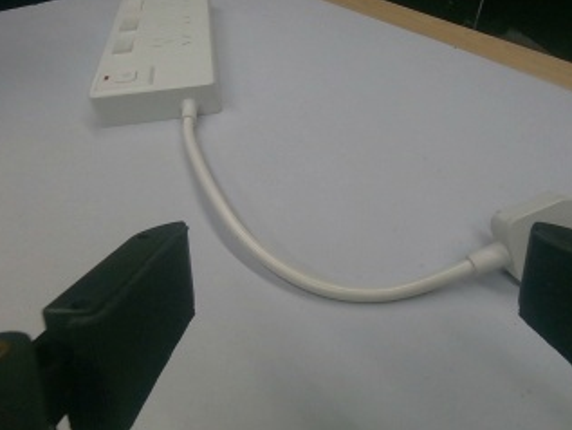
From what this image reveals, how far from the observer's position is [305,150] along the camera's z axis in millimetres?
260

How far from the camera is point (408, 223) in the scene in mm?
211

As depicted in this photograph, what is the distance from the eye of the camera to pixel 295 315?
0.177m

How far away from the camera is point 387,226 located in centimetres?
21.1

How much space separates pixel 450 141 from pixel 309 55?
0.164m

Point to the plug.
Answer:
(538, 219)

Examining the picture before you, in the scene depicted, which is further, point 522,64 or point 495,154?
point 522,64

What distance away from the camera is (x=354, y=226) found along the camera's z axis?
0.212 meters

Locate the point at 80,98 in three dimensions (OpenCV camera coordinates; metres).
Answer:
(-0.161, -0.092, 0.318)

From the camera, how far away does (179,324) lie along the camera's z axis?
0.087 metres

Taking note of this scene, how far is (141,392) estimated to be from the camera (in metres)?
0.073

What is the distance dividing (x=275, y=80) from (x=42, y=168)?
180 mm

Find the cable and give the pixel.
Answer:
[230,219]

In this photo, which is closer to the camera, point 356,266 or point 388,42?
point 356,266

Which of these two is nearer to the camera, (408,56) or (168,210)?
(168,210)

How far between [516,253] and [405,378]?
7.4 centimetres

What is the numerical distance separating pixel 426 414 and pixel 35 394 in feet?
0.451

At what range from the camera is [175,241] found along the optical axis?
84 millimetres

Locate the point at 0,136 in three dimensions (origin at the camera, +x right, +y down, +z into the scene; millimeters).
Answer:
(-197, -54, 283)
